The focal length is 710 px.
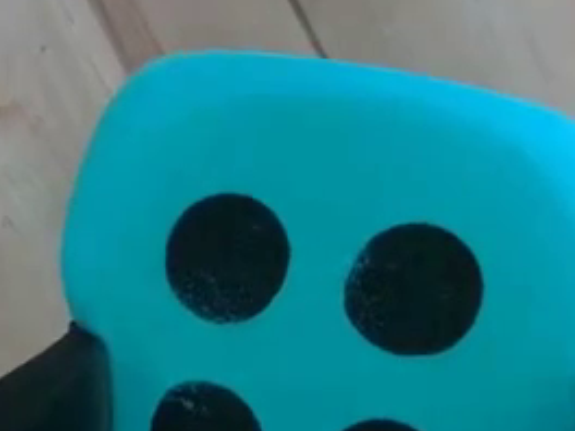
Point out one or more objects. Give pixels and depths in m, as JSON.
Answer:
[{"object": "teal die", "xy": [340, 334], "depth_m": 0.092}]

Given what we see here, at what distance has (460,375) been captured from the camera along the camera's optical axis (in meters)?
0.09

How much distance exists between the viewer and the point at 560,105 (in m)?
0.17

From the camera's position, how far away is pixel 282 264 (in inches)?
3.64

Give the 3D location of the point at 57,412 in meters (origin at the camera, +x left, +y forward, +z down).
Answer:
(0.025, 0.078, 0.022)

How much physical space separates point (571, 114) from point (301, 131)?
102 millimetres

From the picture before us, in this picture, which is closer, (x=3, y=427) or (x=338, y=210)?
(x=3, y=427)

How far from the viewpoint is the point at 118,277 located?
9.5 cm

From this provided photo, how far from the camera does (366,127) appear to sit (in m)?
0.09

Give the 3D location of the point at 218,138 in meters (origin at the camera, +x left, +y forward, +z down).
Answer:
(0.009, 0.093, -0.010)

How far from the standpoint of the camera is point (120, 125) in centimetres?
9.5

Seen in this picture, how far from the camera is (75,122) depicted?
0.18 meters

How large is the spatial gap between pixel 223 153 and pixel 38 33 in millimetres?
108

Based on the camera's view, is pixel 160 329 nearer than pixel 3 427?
No

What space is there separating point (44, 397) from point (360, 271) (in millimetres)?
41

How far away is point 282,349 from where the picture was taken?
0.305 feet

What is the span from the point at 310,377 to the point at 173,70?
0.146 ft

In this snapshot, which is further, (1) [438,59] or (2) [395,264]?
(1) [438,59]
